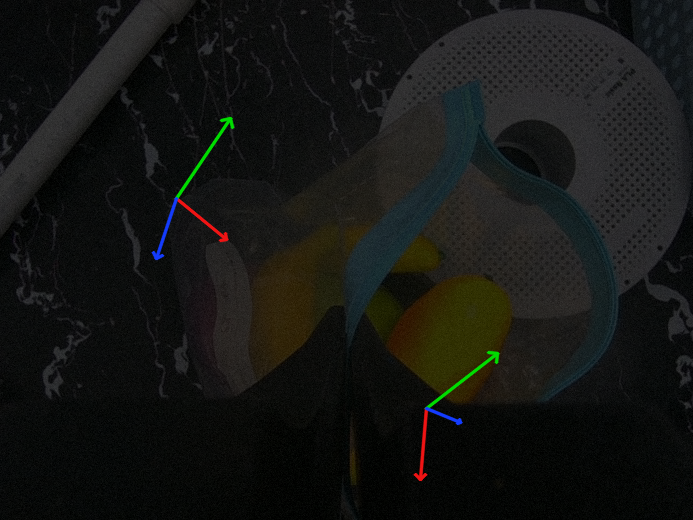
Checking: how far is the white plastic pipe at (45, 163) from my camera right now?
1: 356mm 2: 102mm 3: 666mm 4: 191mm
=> 1
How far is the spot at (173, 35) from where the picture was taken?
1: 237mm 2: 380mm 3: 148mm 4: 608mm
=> 2
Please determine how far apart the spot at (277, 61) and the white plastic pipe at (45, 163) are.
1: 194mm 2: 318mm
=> 1
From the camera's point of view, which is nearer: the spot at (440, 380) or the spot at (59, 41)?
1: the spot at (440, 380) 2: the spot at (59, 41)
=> 1
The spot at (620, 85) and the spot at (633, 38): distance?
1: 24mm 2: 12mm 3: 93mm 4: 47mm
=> 3
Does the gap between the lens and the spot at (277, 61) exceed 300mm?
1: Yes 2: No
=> 1
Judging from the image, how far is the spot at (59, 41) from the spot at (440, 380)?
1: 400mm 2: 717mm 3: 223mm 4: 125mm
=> 1
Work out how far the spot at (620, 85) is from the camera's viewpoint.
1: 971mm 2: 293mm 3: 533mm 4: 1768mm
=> 2
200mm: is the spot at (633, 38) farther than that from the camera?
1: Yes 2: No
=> 1
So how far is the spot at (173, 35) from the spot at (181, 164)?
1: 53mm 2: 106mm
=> 2
